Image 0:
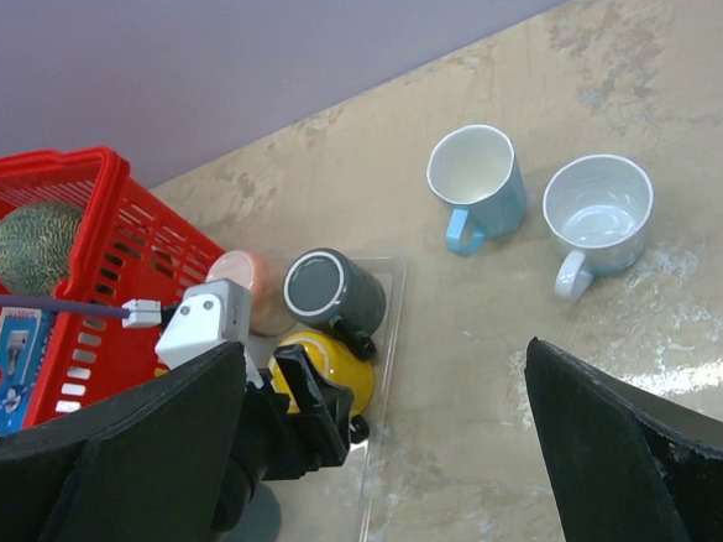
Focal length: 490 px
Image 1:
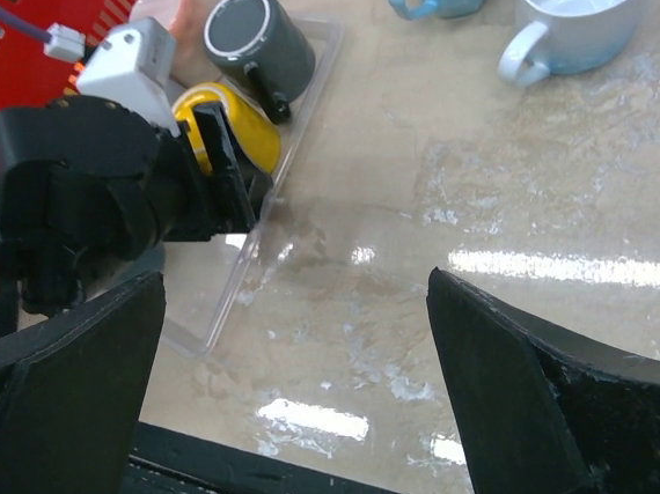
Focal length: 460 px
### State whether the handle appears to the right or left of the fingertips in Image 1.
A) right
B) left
A) right

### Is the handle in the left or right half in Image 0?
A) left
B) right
B) right

